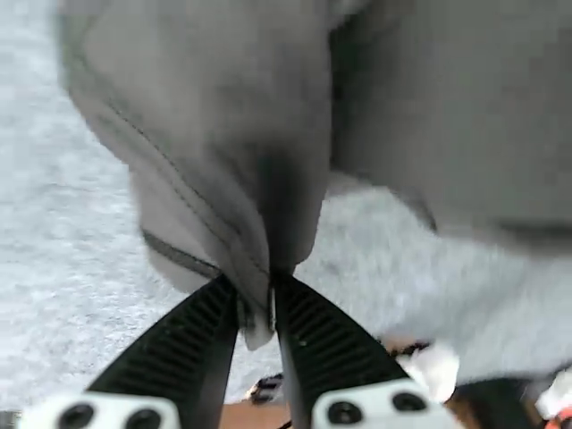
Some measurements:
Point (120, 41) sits 4 in from the camera.
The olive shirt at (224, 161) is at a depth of 5 in.
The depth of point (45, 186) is 6 in.
